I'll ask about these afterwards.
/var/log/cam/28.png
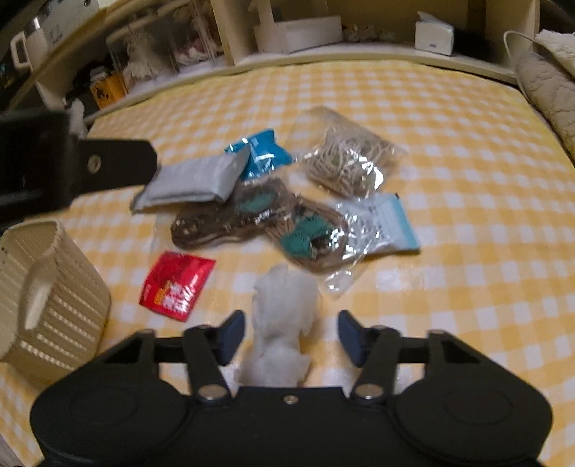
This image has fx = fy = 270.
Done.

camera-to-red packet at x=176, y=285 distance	0.222 metres.
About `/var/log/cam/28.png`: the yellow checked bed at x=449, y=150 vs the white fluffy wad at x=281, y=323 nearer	The white fluffy wad.
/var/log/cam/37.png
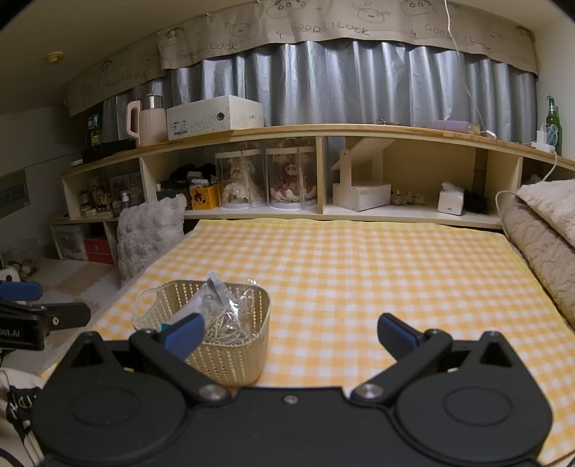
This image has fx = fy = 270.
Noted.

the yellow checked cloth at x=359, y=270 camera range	0.603 metres.
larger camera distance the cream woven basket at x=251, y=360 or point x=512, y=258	Point x=512, y=258.
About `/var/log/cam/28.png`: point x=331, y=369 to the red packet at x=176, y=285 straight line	0.149 metres.
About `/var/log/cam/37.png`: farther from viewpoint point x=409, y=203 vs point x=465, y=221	Point x=409, y=203.
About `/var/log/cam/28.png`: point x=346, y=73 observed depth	0.406 metres.
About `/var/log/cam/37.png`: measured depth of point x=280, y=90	0.993 metres.
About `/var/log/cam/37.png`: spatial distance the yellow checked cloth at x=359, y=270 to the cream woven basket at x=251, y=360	0.365 metres.
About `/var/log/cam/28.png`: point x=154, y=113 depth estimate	0.453 metres.
